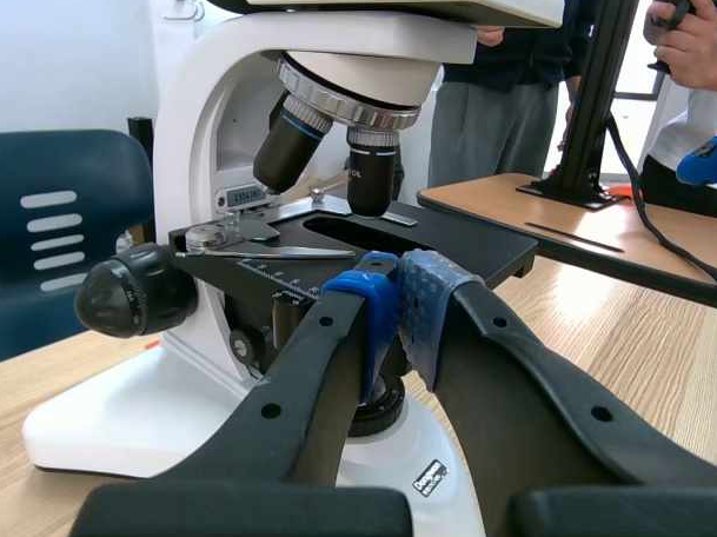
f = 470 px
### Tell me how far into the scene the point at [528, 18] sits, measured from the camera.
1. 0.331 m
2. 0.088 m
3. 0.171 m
3. 0.171 m

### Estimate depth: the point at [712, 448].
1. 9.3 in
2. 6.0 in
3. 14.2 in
3. 14.2 in

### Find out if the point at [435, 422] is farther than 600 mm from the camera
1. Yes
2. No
2. No

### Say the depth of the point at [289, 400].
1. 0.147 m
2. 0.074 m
2. 0.074 m

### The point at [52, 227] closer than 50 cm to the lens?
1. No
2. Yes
1. No

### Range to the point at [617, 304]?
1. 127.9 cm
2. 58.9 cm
2. 58.9 cm

